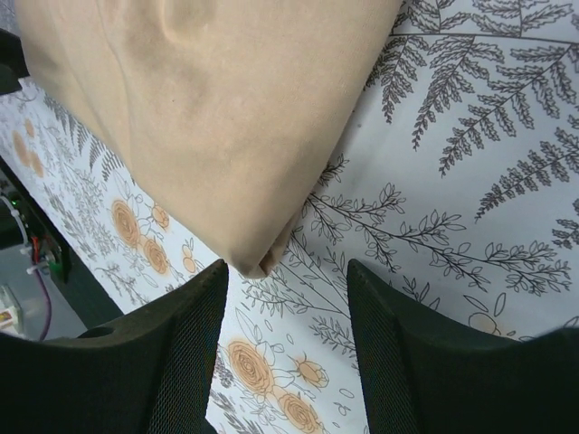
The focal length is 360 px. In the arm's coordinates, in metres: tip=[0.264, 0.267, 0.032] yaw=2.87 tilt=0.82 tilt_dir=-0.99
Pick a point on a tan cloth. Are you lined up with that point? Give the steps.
Tan cloth: at (222, 99)
Spot straight below the gripper: (313, 251)
Offset right in the image ≈ -0.019 m
Offset up in the image ≈ 0.066 m
Image right, in the arm's axes = (cos(yaw), sin(yaw)) = (cos(2.87), sin(2.87)) = (-0.963, 0.268)
Image up, in the arm's axes = (-sin(yaw), cos(yaw)) = (-0.268, -0.963)
Move = offset right × image right + offset up × image up = -0.019 × (-0.963, 0.268) + 0.066 × (-0.268, -0.963) = (0.001, -0.069) m
New position = tip + move = (0.264, 0.267) + (0.001, -0.069) = (0.265, 0.198) m
Distance to move = √(0.001² + (-0.069)²) = 0.069 m
Lined up (within 0.02 m)? 0.069 ≥ 0.02, so no
